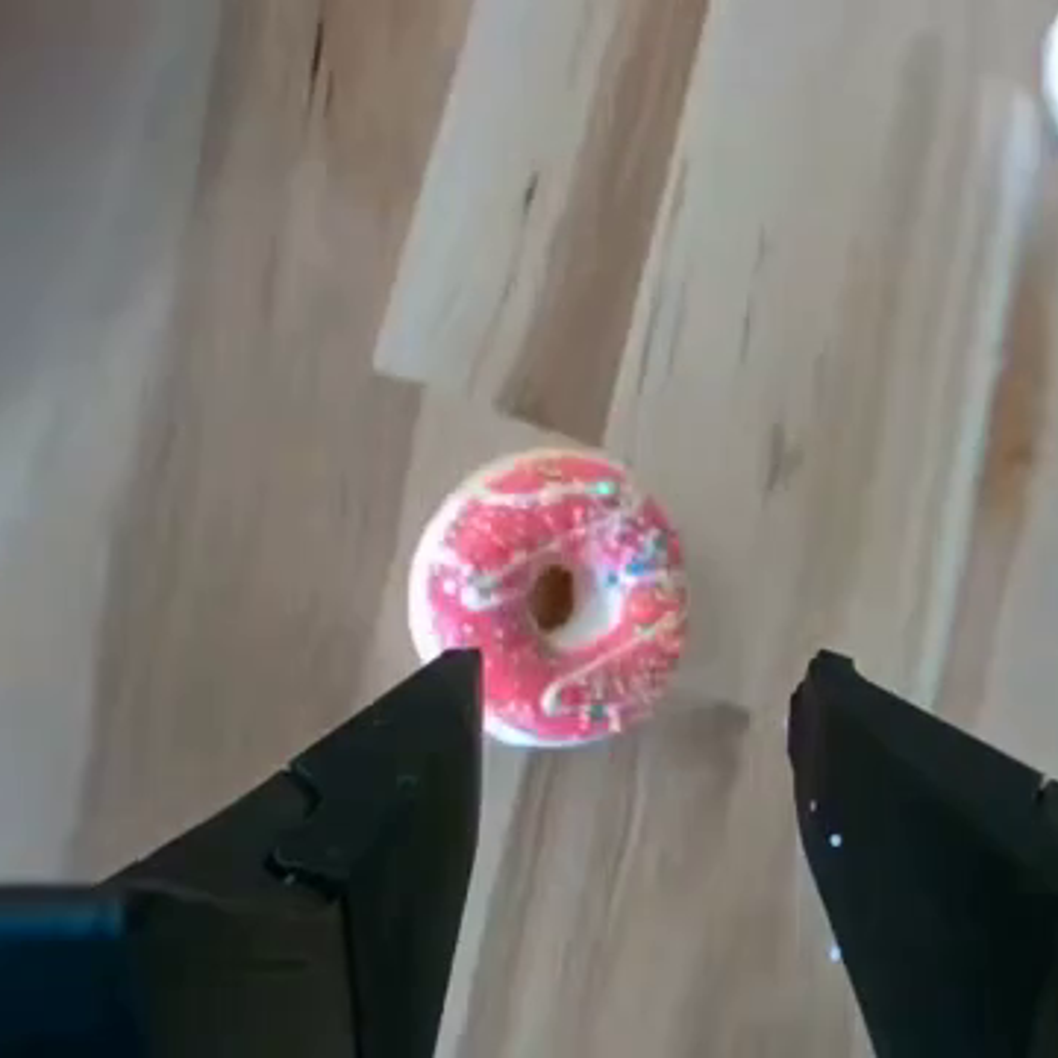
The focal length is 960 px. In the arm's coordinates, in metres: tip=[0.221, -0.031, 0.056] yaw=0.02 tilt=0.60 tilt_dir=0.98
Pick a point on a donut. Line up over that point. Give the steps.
Donut: pixel (548, 598)
Where the gripper would land: (538, 693)
Error right in the picture ≈ 0.002 m
Error up in the picture ≈ 0.015 m
Picture right, in the arm's axes = (cos(yaw), sin(yaw)) = (cos(0.02), sin(0.02)) = (1.000, 0.020)
Picture up, in the arm's axes = (-sin(yaw), cos(yaw)) = (-0.020, 1.000)
Move = error right · picture right + error up · picture up = 0.002 · (1.000, 0.020) + 0.015 · (-0.020, 1.000) = (0.002, 0.015) m
Target = tip + move = (0.221, -0.031) + (0.002, 0.015) = (0.223, -0.016) m
Length of the move = √(0.002² + 0.015²) = 0.015 m
Lined up to begin with (within 0.02 m)? 0.015 < 0.02, so yes
